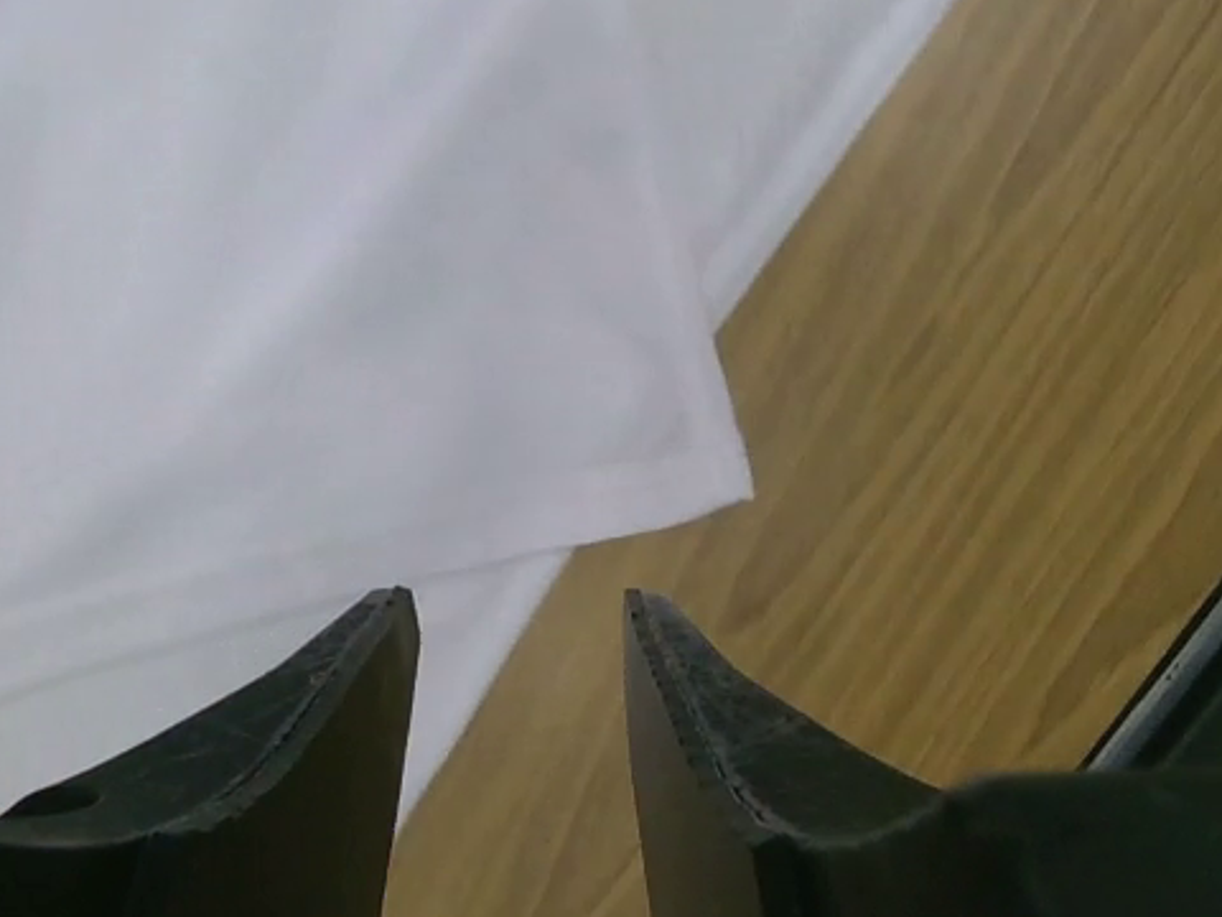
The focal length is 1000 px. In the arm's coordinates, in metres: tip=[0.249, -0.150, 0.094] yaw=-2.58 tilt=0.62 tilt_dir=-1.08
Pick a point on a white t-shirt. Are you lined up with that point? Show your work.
White t-shirt: at (248, 258)
Going straight down, the gripper lands at: (513, 473)
Error right in the picture: about -0.055 m
Error up in the picture: about 0.049 m
Picture right, in the arm's axes = (cos(yaw), sin(yaw)) = (cos(-2.58), sin(-2.58)) = (-0.846, -0.533)
Picture up, in the arm's axes = (-sin(yaw), cos(yaw)) = (0.533, -0.846)
Move = error right * picture right + error up * picture up = -0.055 * (-0.846, -0.533) + 0.049 * (0.533, -0.846) = (0.073, -0.012) m
New position = tip + move = (0.249, -0.150) + (0.073, -0.012) = (0.322, -0.162) m
Length of the move = sqrt(0.073^2 + (-0.012)^2) = 0.074 m
Lined up (within 0.02 m)? 0.074 >= 0.02, so no
